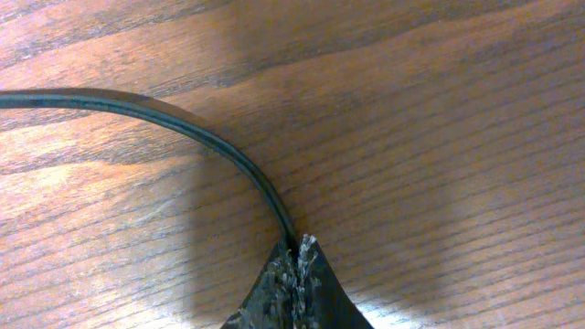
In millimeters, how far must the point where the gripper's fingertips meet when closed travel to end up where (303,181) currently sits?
29

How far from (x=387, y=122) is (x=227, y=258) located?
6.9 cm

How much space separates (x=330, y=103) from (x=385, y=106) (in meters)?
0.018

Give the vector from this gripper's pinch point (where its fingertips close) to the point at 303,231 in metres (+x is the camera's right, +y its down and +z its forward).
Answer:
(0.005, -0.012, 0.003)

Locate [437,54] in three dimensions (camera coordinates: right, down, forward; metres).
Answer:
(0.047, -0.035, 0.094)

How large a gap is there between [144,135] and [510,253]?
12.6cm

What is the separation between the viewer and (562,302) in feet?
0.309

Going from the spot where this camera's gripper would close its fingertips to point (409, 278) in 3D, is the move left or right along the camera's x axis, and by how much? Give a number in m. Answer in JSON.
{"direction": "right", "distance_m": 0.039}

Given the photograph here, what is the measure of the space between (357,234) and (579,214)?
0.229 ft

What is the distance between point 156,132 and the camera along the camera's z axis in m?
0.100

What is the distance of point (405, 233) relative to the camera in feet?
0.316

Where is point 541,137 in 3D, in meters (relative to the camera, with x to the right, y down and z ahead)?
(0.080, -0.008, 0.093)

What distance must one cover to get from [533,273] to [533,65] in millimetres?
67

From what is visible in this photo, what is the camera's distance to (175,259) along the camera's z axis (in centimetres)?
10.1

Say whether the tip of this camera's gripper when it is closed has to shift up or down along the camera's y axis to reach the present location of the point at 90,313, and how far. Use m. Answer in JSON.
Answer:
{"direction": "down", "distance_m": 0.018}

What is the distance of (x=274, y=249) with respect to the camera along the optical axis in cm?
9.5

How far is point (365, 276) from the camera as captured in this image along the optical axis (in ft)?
0.319

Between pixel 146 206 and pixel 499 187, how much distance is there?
4.58 inches

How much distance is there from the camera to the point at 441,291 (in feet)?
0.315

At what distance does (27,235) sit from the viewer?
10.3cm

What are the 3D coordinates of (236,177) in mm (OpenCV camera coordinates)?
(-18, 5, 99)

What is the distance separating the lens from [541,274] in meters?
0.094
